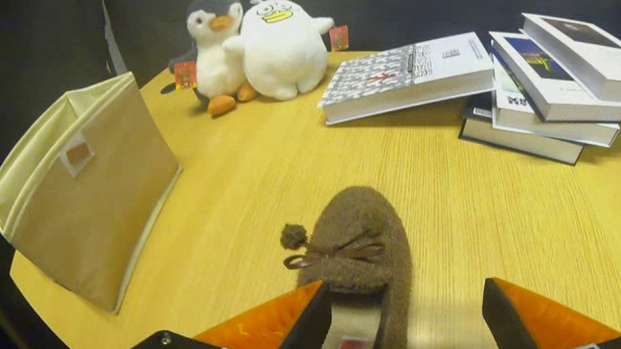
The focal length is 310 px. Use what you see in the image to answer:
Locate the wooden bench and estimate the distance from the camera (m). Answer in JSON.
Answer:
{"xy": [551, 229], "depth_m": 0.243}

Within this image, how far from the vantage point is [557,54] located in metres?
0.307

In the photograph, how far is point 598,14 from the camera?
432 millimetres

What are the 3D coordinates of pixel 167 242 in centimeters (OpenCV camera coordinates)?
(-18.6, 9.4, 36.0)

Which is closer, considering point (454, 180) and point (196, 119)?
point (454, 180)

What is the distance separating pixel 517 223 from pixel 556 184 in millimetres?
83

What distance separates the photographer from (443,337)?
211 millimetres

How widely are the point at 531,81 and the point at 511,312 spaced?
1.066ft

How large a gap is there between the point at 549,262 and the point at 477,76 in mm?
264

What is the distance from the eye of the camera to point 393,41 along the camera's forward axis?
2.329 feet

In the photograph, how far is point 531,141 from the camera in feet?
1.015

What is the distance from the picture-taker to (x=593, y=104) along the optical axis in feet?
0.763

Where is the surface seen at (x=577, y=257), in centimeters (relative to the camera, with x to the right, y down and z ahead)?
(24.7, 9.9, 21.2)

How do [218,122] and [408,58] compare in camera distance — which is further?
[218,122]

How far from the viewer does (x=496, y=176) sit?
0.310m

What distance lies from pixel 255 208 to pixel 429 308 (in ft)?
0.751

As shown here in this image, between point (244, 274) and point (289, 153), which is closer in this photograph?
point (244, 274)

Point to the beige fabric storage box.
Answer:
(85, 190)

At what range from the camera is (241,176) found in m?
0.419
